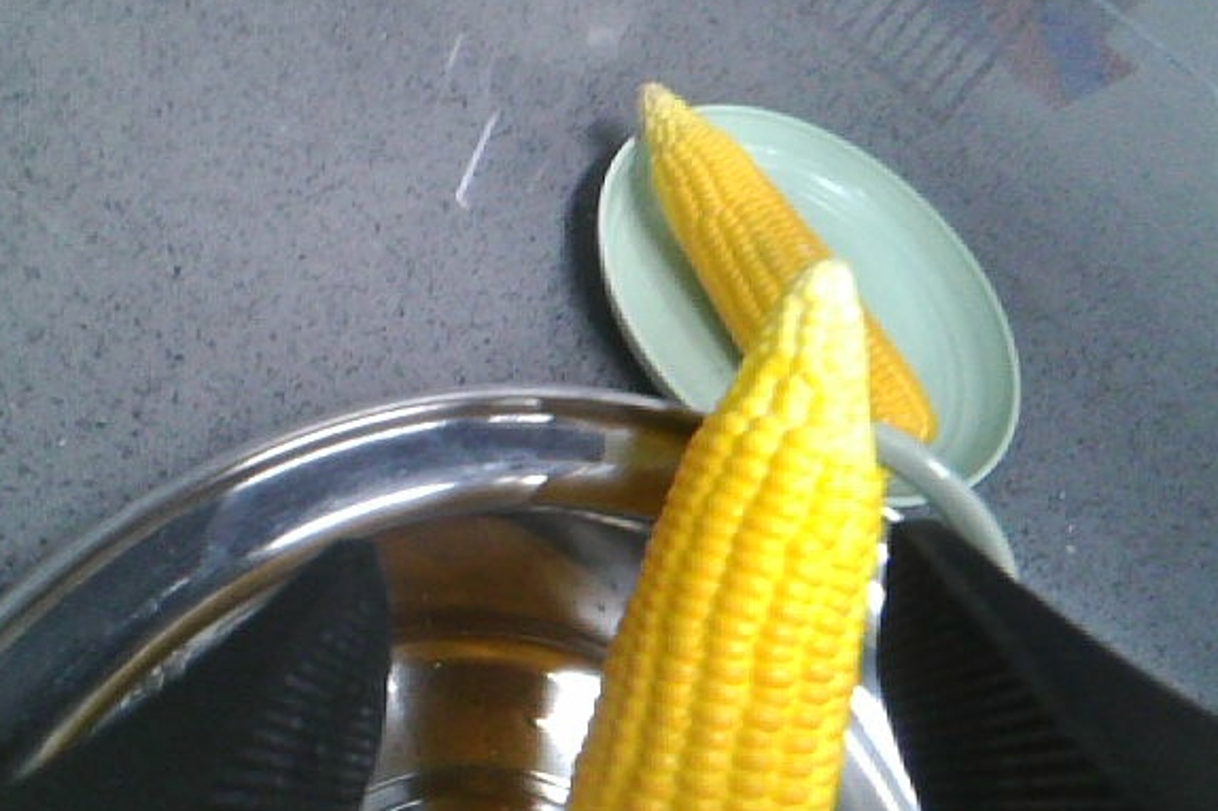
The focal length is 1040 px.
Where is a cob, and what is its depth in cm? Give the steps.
Pixel: (707, 771)
Edges: (645, 563), (865, 619)
Size in pixels = √((865 - 645)² + (619 - 563)²) = 227 px
Physical size ≈ 4.0 cm
Depth = focal length · physical size / size in pixels = 1040 · 4.0 / 227 = 18.3 cm
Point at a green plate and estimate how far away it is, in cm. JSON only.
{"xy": [924, 285], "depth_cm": 47.0}
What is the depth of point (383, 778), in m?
0.237
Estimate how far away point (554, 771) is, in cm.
25.1
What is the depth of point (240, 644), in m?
0.089
